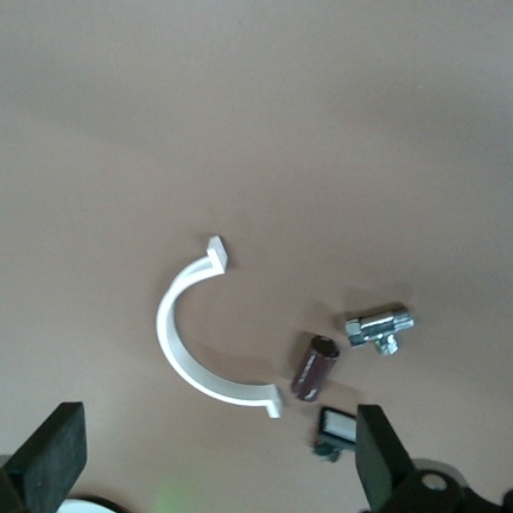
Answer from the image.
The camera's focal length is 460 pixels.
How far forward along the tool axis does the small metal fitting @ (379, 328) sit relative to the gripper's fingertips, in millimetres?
Approx. 249 millimetres.
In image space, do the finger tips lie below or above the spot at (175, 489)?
The finger tips appear above the spot at (175, 489) in the photo.
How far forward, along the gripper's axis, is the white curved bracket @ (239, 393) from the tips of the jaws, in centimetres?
Approx. 30.4 centimetres.
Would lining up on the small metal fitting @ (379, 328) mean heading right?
Yes.
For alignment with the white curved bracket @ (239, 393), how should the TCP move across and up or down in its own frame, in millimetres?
Left 1 millimetre; down 108 millimetres.
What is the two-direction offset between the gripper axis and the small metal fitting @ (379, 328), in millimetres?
Move 127 millimetres to the right and 25 millimetres down.
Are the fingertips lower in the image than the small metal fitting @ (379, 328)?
Yes.
